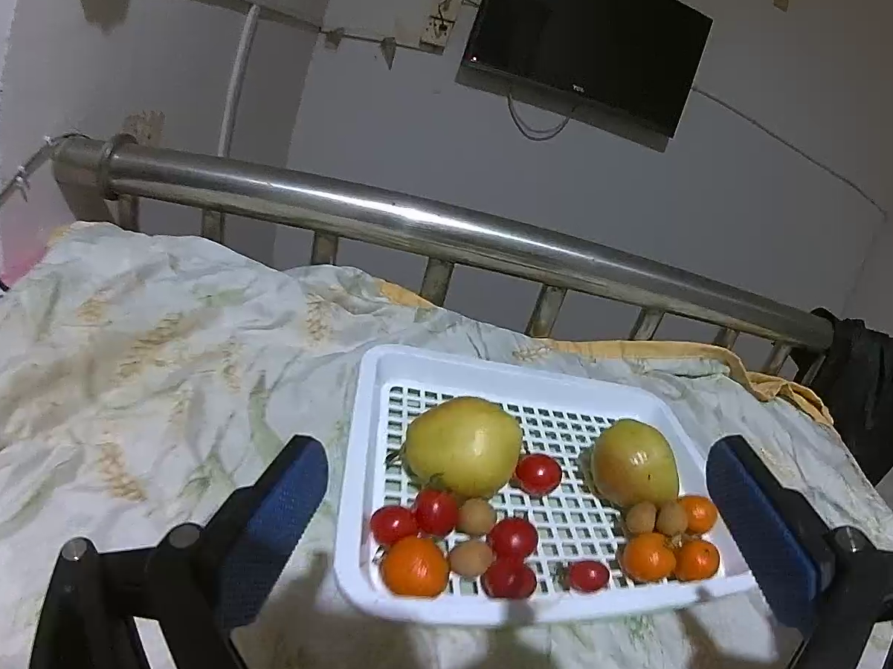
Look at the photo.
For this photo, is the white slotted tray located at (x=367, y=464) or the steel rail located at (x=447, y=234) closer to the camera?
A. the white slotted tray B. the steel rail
A
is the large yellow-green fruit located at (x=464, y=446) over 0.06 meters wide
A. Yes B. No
A
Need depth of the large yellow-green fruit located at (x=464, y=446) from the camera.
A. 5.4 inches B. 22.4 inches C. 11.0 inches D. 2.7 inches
C
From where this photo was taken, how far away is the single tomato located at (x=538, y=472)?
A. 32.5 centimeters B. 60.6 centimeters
A
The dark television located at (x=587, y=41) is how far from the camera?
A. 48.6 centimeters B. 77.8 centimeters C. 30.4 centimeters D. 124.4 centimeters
D
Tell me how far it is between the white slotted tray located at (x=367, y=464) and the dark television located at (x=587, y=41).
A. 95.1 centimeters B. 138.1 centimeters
B
